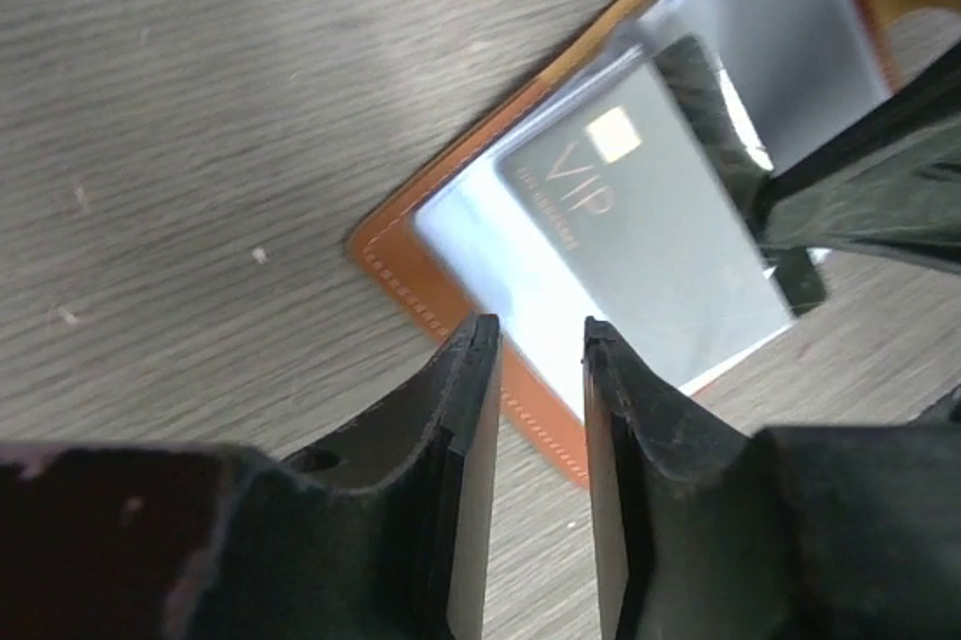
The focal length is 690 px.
Gripper aimed at the card holder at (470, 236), within 4 centimeters?
A: No B: Yes
Answer: B
For alignment with the grey credit card, would you move the gripper left or right?
A: left B: right
Answer: B
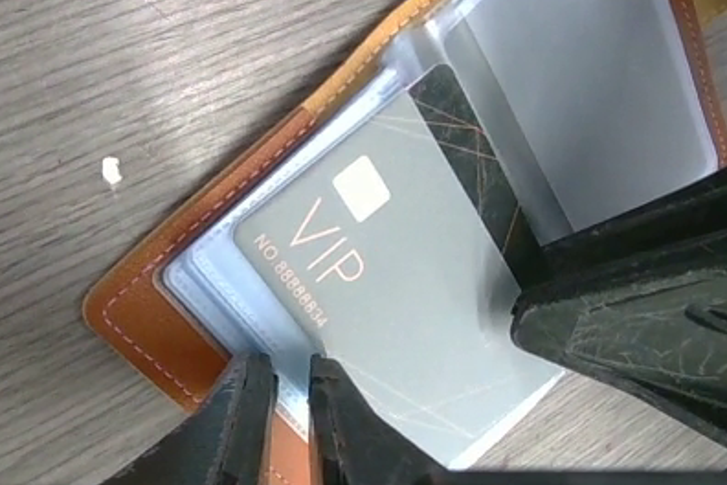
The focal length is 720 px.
For alignment with the card holder at (173, 340), would you move the gripper left or right?
A: right B: left
Answer: B
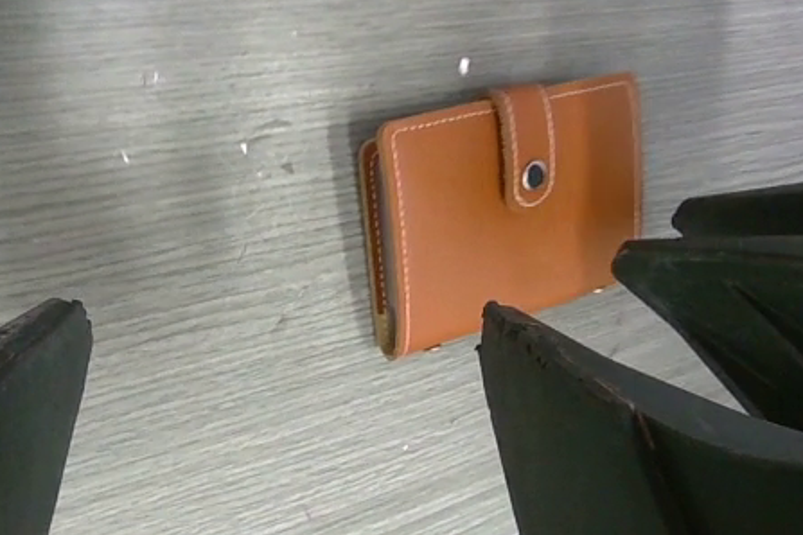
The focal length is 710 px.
For alignment with the card holder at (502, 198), would you move the gripper left or right?
A: right B: left
Answer: A
